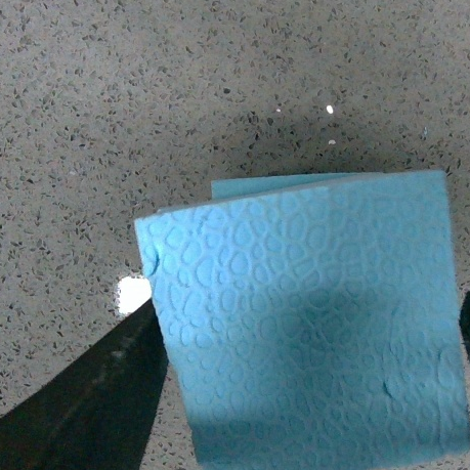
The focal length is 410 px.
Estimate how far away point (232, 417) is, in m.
0.080
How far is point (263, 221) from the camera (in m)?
0.078
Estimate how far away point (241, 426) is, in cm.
8.0
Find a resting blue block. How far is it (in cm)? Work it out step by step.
Position in the image: (307, 301)
Edge pixels: (166, 344), (458, 311)
Apparent size = √((458 − 166)² + (344 − 311)²) = 294 px
Actual size ≈ 5.7 cm
Depth = focal length × actual size / apparent size = 410 × 5.7 / 294 = 7.9 cm
